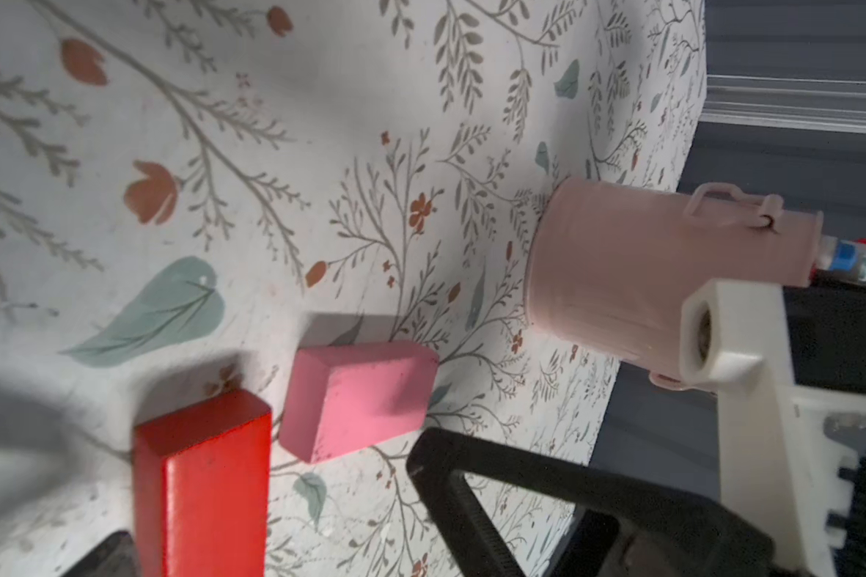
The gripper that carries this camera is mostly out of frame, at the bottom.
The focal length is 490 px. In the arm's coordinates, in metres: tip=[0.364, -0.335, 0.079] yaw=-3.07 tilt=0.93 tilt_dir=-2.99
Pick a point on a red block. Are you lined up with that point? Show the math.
Red block: at (204, 526)
Where the gripper would land if lowered vertically: (249, 463)
Error right in the picture ≈ -0.014 m
Error up in the picture ≈ -0.007 m
Picture right, in the arm's axes = (cos(yaw), sin(yaw)) = (cos(-3.07), sin(-3.07)) = (-0.997, -0.072)
Picture up, in the arm's axes = (-sin(yaw), cos(yaw)) = (0.072, -0.997)
Move = error right · picture right + error up · picture up = -0.014 · (-0.997, -0.072) + (-0.007) · (0.072, -0.997) = (0.013, 0.008) m
New position = tip + move = (0.364, -0.335) + (0.013, 0.008) = (0.377, -0.327) m
Distance to move = √(0.013² + 0.008²) = 0.015 m
Lined up (within 0.02 m)? 0.015 < 0.02, so yes
